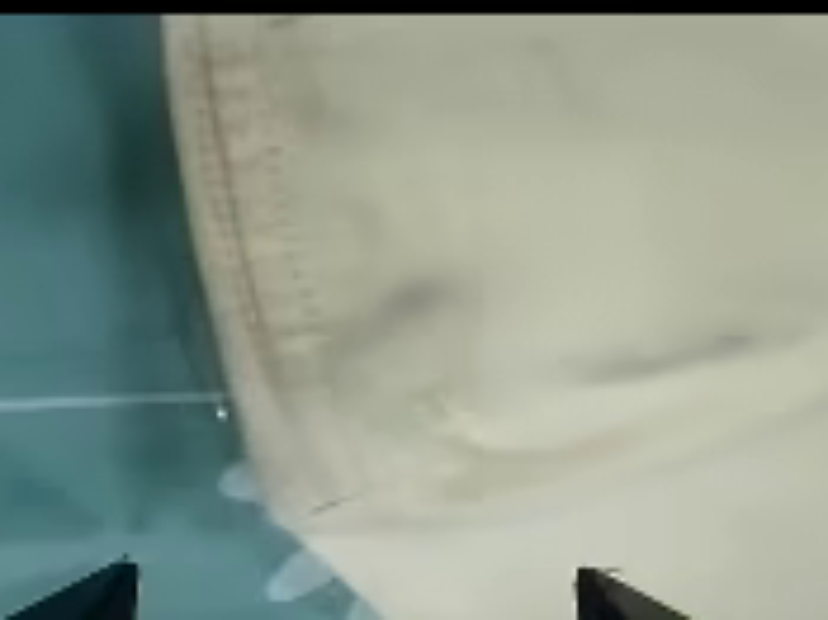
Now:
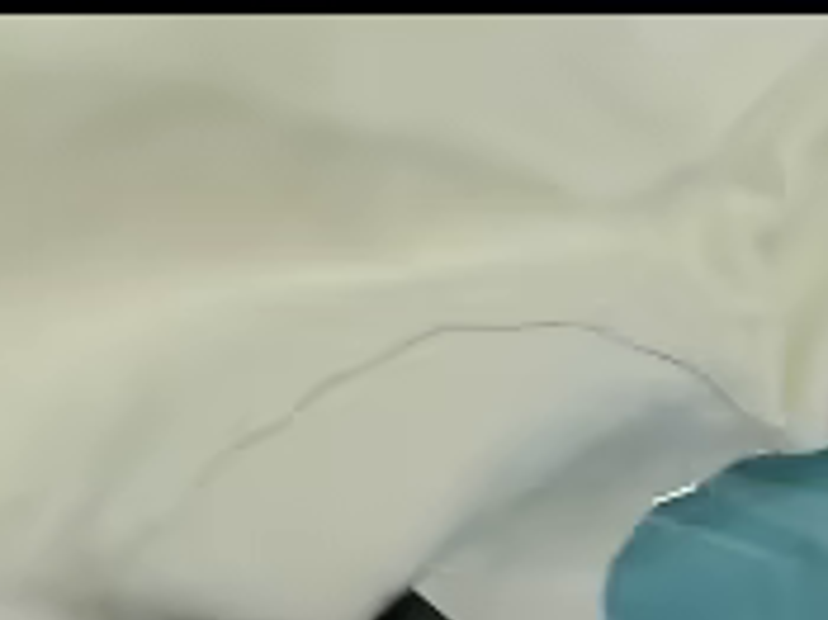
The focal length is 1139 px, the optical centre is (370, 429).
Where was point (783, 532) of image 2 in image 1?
out of view
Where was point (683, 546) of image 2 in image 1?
out of view
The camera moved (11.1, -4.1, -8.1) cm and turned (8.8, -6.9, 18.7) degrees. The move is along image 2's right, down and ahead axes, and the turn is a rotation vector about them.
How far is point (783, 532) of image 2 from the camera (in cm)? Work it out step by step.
Match in image 1: out of view, so can't triangulate
Depth by eye ≈ 37.3 cm
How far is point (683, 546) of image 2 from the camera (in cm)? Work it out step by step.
Match in image 1: out of view, so can't triangulate
Depth by eye ≈ 35.3 cm
